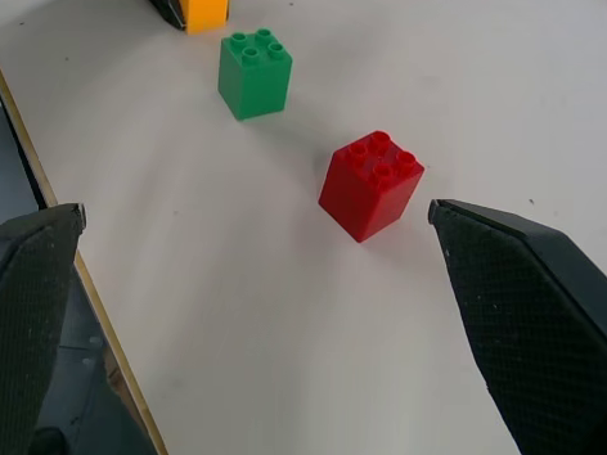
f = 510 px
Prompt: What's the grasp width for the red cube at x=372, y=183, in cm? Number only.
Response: 4.7

